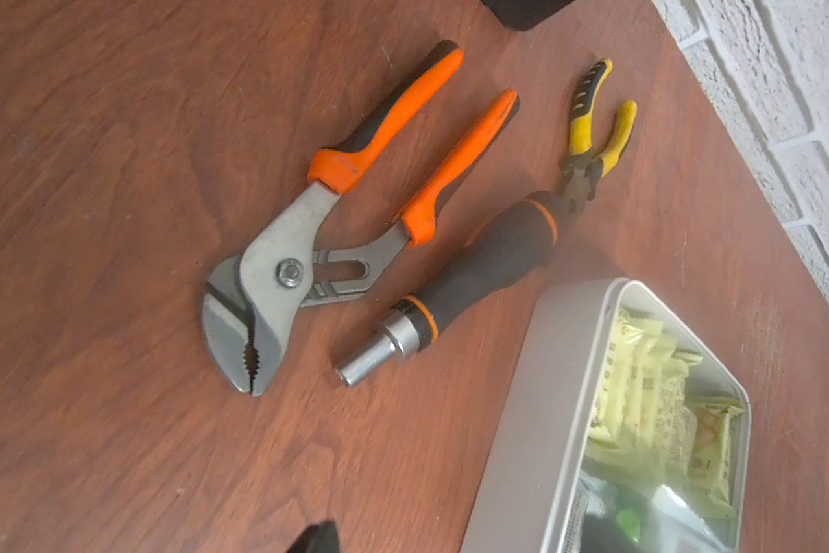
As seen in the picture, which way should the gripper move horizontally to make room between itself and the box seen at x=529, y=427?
Left
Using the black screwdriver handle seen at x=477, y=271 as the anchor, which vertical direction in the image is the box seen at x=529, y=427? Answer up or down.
Down
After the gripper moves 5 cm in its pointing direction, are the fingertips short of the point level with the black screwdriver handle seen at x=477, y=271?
Yes
